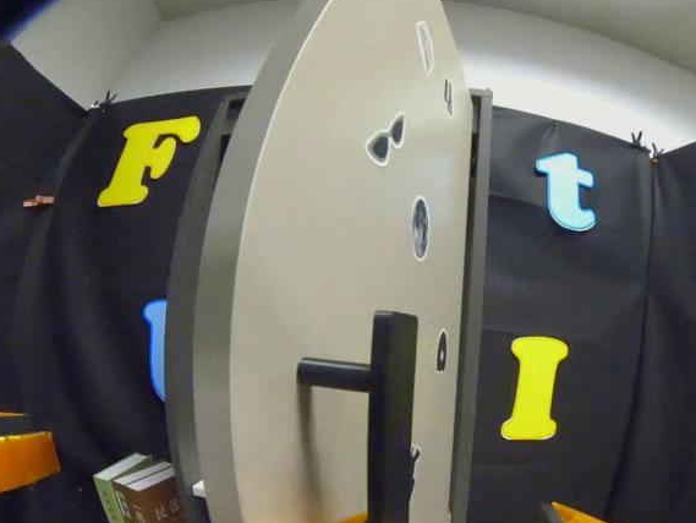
[request] Estimate the camera's range to the door at (306, 289). [centimeters]
[reply] 14.6 centimeters
[request] Could you estimate how far the spot at (670, 267) is from the camera (centimeters)?
[reply] 80.6 centimeters
[request] Give the depth of the spot at (601, 481) relative to the camera. [centimeters]
[reply] 74.7 centimeters
[request] Relative to the camera, is the spot at (421, 96) nearer than the spot at (531, 52)? (yes/no)
[reply] yes
[request] Which is at less depth: the spot at (398, 244) or the spot at (285, 129)?
[reply] the spot at (285, 129)
[request] Give an estimate of the distance between the spot at (173, 314) and the door at (306, 289). [centimeters]
[reply] 37.4 centimeters
[request] So how far away from us is the spot at (173, 314) in this picture (centimeters)?
[reply] 45.4 centimeters
